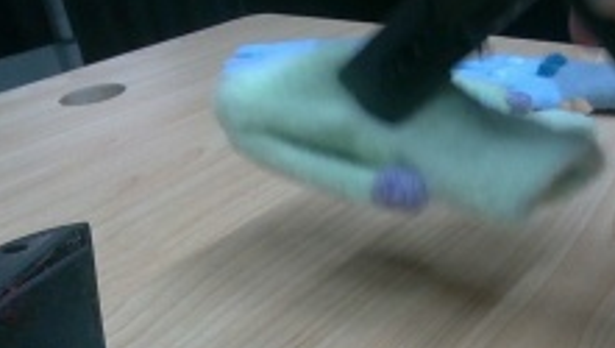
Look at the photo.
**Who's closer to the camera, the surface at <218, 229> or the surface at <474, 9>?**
I'd say the surface at <474, 9>.

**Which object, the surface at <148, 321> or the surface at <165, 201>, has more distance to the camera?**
The surface at <165, 201> is further.

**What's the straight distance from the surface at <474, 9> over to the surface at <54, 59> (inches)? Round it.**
My estimate is 69 inches.

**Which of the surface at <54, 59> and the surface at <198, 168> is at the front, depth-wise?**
The surface at <198, 168> is the nearer one.

